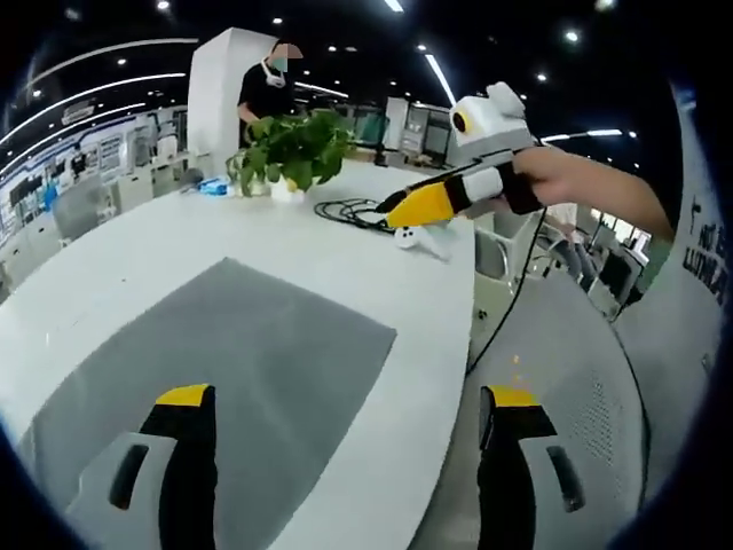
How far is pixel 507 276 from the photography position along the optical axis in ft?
3.510

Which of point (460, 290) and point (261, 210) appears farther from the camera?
point (261, 210)

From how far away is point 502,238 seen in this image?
952mm

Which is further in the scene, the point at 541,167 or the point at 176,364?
the point at 176,364

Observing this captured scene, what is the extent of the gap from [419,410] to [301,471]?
0.449 feet

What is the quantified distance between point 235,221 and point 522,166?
61.3 centimetres

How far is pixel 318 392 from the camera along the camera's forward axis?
0.768ft

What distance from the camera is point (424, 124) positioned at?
17.408ft

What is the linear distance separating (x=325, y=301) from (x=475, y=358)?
9.30 inches

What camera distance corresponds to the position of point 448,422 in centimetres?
21.6

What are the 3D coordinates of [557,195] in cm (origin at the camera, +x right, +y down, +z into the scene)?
(19.1, -8.1, 16.5)

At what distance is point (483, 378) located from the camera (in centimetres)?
26.0

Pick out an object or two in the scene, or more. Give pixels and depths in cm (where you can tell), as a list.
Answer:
- white mesh chair (583, 377)
- white table (389, 287): 40.8 cm
- grey towel (241, 366): 24.3 cm
- potted plant (293, 149): 56.7 cm
- white controller (412, 237): 51.8 cm
- person (270, 85): 115.7 cm

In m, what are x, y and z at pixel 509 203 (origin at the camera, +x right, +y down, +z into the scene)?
(0.153, -0.078, 0.205)

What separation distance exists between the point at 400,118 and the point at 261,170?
616.4 cm

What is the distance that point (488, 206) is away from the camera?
0.215m

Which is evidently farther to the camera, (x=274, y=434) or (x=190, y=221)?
(x=190, y=221)

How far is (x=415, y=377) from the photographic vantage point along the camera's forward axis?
26.5 cm
